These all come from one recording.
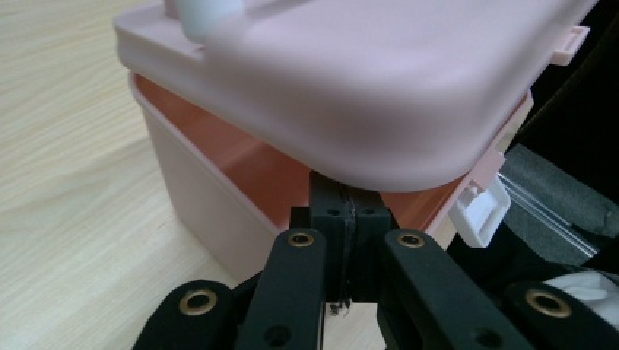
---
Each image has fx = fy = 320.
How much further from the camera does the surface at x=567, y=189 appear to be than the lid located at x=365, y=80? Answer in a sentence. Depth-wise, the surface at x=567, y=189 exceeds the lid located at x=365, y=80 by 126.2 cm.
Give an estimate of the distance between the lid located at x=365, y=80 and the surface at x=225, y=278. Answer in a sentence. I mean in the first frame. The direct distance between the lid located at x=365, y=80 and the surface at x=225, y=278 works out to 19.5 cm.
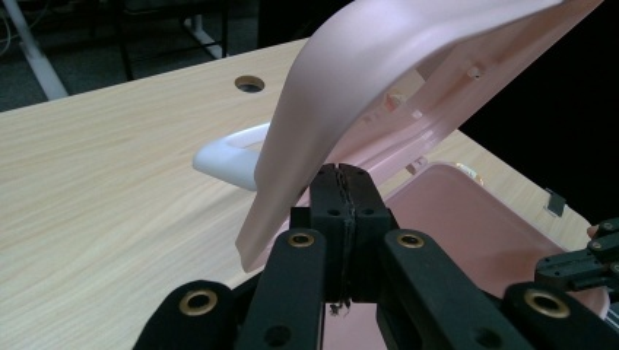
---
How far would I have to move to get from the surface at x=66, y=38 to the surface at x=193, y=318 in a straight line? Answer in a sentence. A straight line from the surface at x=66, y=38 to the surface at x=193, y=318 would be 201.4 cm long.
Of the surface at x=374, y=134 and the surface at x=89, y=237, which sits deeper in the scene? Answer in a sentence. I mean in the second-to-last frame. Of the two, the surface at x=374, y=134 and the surface at x=89, y=237, the farther is the surface at x=89, y=237.
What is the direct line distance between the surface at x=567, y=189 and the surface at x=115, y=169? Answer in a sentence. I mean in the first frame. The distance from the surface at x=567, y=189 to the surface at x=115, y=169 is 165.3 cm.
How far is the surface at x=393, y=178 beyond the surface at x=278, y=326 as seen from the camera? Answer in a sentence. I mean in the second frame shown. Seen from the camera, the surface at x=393, y=178 lies further off than the surface at x=278, y=326 by about 39.2 cm.
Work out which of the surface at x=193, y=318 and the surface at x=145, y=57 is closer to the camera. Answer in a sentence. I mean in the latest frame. For the surface at x=193, y=318 versus the surface at x=145, y=57, closer to the camera is the surface at x=193, y=318.
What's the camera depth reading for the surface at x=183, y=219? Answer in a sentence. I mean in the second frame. The camera is separated from the surface at x=183, y=219 by 34.0 cm.
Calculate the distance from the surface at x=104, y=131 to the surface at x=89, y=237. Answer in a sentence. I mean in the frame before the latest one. The 3D distance between the surface at x=104, y=131 and the surface at x=89, y=237 comes to 9.9 cm.
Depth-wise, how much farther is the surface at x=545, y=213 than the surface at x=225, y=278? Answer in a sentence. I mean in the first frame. Depth-wise, the surface at x=545, y=213 exceeds the surface at x=225, y=278 by 100.9 cm.
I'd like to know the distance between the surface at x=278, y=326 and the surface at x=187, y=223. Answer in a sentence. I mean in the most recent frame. The actual distance between the surface at x=278, y=326 and the surface at x=187, y=223 is close to 31.7 cm.
